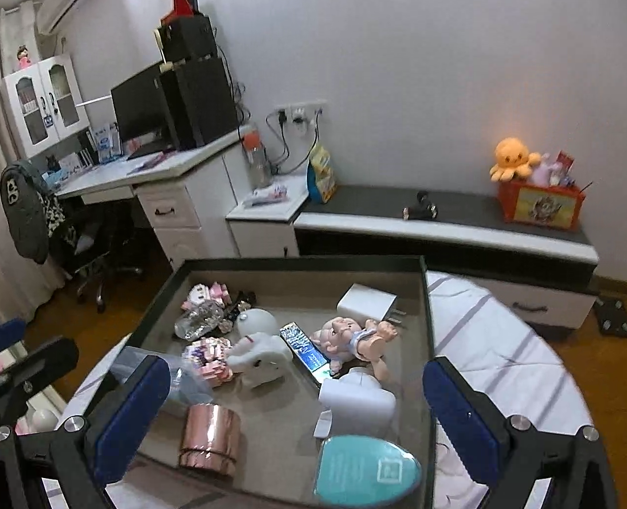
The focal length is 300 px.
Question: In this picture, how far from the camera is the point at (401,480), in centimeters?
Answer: I'd say 14.4 centimeters.

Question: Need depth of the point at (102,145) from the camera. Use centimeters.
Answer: Approximately 169.5 centimeters.

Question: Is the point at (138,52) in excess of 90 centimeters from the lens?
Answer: Yes.

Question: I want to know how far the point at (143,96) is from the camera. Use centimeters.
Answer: Roughly 122.5 centimeters from the viewpoint.

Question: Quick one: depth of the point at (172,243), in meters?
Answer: Somewhere near 1.195 meters.

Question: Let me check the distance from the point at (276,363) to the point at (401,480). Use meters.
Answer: Looks like 0.139 meters.

